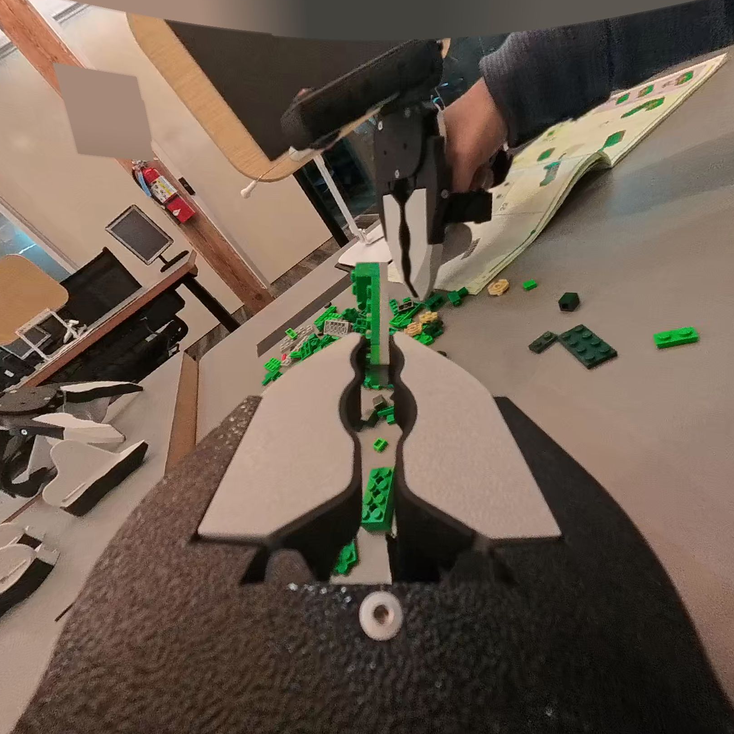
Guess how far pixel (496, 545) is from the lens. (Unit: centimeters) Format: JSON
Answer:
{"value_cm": 6.2}
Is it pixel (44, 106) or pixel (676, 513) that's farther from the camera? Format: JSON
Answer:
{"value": "pixel (44, 106)"}
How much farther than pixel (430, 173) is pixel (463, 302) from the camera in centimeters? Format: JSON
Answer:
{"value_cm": 5.0}
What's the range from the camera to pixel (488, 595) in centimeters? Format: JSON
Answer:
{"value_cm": 5.2}
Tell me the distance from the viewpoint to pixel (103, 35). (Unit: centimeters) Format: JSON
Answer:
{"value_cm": 276.7}
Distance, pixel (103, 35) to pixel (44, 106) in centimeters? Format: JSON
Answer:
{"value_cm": 69.9}
